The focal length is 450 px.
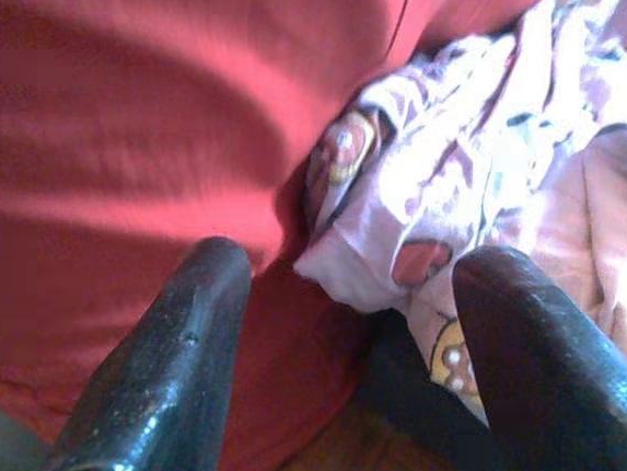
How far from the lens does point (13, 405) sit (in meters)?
0.286

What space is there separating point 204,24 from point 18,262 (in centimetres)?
11.5

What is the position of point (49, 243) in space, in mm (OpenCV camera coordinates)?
(-102, 3, 172)

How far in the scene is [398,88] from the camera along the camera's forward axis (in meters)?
0.384

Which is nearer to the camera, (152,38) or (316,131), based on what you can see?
(152,38)

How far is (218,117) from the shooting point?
18.6cm

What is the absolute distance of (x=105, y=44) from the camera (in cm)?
12.8

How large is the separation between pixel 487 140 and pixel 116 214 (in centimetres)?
33.1

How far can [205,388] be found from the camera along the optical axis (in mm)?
68

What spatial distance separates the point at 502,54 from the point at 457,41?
2.16 inches

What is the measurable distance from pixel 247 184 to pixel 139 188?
0.086 metres

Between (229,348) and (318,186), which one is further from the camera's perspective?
(318,186)

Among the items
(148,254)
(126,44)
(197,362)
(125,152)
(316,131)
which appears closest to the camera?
(197,362)

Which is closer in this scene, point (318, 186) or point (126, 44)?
point (126, 44)

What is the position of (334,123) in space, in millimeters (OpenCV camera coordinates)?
(17, -90, 356)

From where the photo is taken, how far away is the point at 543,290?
0.075m

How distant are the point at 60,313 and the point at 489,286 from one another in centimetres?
20.7

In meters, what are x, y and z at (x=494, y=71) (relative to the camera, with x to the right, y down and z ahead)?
(0.184, -0.167, 0.449)

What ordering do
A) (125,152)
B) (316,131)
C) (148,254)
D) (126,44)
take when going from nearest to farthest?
1. (126,44)
2. (125,152)
3. (148,254)
4. (316,131)

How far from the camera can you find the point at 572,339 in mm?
64

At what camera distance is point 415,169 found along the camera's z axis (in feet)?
1.245

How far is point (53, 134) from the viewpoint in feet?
0.457

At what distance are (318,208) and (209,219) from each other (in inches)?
6.00
